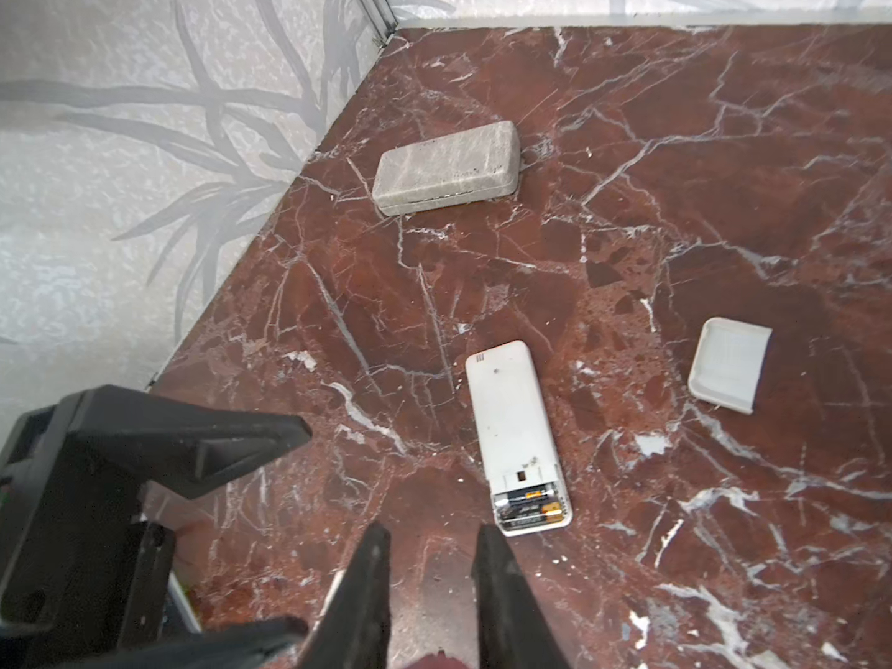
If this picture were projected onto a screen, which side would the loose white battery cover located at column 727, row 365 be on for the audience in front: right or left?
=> Right
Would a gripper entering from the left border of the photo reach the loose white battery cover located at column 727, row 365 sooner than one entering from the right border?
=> No
